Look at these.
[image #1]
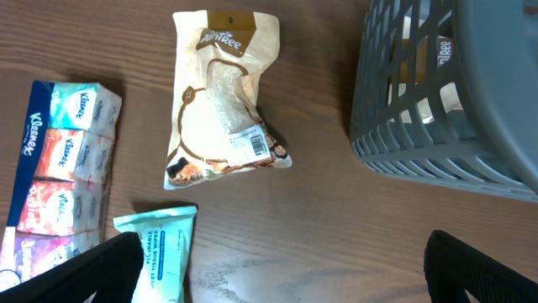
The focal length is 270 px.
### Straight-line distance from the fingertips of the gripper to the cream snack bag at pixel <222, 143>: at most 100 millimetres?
No.

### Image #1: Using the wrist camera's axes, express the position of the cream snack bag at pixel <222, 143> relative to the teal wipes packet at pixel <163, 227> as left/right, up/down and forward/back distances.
Right by 63 millimetres, then up by 92 millimetres, then forward by 20 millimetres.

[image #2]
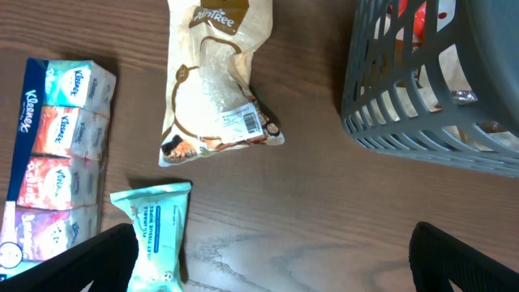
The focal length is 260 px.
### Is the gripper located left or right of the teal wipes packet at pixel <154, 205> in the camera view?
Right.

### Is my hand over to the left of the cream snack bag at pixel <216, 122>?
No.

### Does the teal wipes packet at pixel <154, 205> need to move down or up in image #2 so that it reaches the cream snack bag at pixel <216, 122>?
Up.

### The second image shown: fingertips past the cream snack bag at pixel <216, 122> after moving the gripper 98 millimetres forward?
No.

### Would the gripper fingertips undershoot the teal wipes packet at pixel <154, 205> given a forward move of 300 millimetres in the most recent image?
No.

